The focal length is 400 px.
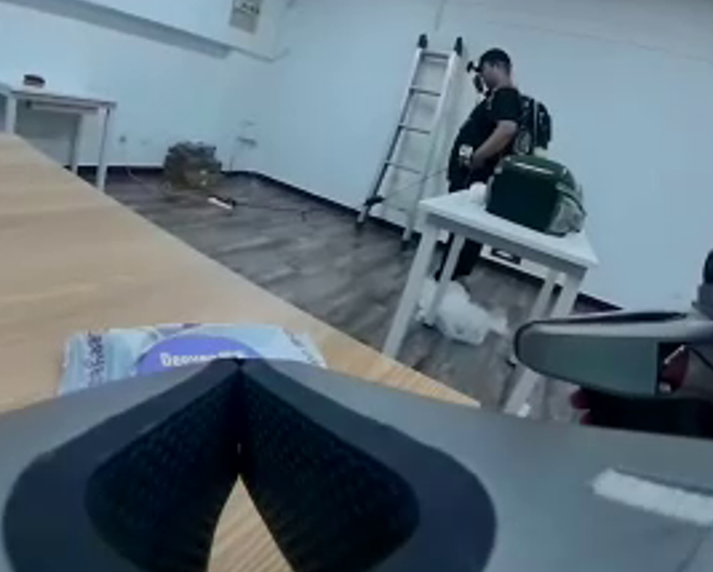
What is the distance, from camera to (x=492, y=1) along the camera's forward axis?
3105mm

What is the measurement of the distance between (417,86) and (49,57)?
10.444 feet

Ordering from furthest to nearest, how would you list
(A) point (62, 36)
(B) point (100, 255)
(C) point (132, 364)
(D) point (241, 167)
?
(D) point (241, 167)
(A) point (62, 36)
(B) point (100, 255)
(C) point (132, 364)

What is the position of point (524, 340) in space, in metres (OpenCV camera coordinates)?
(0.087, 0.030, 0.221)

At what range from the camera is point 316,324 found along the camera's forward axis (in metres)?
0.467

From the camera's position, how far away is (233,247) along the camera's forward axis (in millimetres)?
2497

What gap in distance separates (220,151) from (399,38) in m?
2.227

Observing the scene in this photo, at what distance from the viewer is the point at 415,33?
134.61 inches

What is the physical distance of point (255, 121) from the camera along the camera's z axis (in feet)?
13.949

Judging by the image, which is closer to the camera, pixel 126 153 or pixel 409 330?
pixel 409 330

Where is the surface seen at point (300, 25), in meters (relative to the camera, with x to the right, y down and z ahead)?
(-0.492, -2.834, 3.808)

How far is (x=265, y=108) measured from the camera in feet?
13.763

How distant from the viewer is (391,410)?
0.087 meters

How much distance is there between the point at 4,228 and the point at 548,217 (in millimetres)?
1542

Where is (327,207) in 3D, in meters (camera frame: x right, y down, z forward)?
(-0.287, -0.804, 4.172)

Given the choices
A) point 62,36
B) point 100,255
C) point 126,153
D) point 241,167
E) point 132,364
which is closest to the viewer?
point 132,364

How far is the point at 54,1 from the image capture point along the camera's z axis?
1787 millimetres

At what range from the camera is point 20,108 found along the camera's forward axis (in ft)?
6.402

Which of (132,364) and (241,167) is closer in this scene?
(132,364)

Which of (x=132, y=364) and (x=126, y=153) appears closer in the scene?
(x=132, y=364)

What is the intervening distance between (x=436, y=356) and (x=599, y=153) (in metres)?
2.376

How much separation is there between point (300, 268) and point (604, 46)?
3.064 m

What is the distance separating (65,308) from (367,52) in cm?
406.7
